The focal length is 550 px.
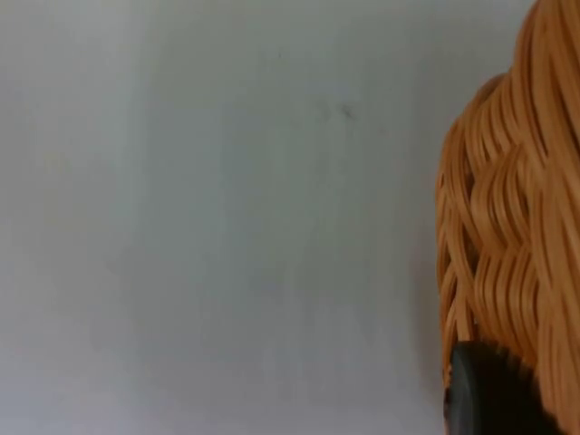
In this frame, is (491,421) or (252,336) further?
(252,336)

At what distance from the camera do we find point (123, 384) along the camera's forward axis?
196 mm

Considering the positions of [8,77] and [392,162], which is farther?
[392,162]

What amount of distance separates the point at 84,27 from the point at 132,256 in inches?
3.30

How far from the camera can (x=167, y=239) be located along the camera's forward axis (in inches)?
8.06

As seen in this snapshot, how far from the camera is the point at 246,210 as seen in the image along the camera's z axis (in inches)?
8.47

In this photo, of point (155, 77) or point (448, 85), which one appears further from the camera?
point (448, 85)

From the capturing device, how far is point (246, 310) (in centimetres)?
21.2

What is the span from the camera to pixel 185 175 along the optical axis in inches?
8.21

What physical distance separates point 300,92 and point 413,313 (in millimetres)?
103

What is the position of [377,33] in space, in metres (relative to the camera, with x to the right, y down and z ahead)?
(0.036, -0.083, 0.239)

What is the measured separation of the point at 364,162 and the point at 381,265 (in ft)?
0.14

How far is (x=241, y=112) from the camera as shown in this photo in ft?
0.71

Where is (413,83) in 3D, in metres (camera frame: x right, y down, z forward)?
(0.052, -0.063, 0.244)

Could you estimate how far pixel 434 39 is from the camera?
0.815 feet

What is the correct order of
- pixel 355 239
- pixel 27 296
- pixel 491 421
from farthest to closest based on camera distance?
pixel 355 239
pixel 27 296
pixel 491 421

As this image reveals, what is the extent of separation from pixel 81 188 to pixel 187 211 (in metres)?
0.04

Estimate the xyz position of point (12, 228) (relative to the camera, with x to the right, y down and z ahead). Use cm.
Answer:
(-9.4, 0.0, 18.8)

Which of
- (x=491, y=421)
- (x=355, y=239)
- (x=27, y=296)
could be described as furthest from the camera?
(x=355, y=239)

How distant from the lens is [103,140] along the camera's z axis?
0.20 m

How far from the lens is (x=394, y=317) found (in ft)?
0.76

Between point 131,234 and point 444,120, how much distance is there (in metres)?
0.14

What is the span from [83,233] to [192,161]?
4.7 cm
